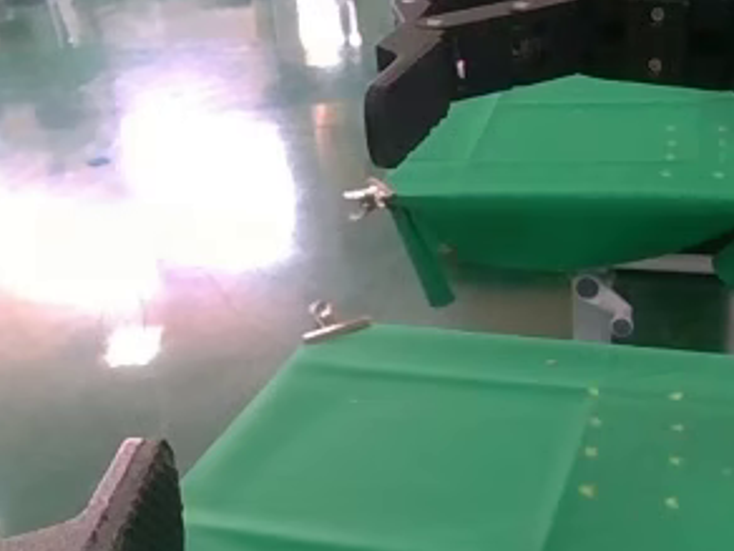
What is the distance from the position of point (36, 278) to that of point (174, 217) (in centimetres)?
52.6

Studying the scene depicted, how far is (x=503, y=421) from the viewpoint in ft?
3.28

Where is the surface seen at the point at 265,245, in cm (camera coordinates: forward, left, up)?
(337.1, 29.9, 8.3)

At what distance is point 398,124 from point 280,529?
2.065 ft

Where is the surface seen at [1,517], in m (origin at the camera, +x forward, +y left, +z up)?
(2.251, 0.742, -0.495)

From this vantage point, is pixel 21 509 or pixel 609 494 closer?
pixel 609 494

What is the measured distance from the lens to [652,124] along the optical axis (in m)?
1.77

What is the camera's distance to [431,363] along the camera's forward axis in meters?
1.10

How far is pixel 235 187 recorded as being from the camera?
3788 millimetres

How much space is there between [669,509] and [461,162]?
891 mm

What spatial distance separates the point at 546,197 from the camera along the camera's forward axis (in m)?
1.56

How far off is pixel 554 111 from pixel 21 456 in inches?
55.01

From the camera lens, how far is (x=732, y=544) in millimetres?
829

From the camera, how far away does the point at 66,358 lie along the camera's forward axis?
9.269 ft

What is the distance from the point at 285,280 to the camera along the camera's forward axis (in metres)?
3.16

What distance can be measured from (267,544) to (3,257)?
271.3 centimetres

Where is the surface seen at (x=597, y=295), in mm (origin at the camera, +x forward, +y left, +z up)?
(1617, -344, -31)

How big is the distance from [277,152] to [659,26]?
12.500 feet

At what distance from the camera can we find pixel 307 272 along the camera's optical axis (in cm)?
319.8
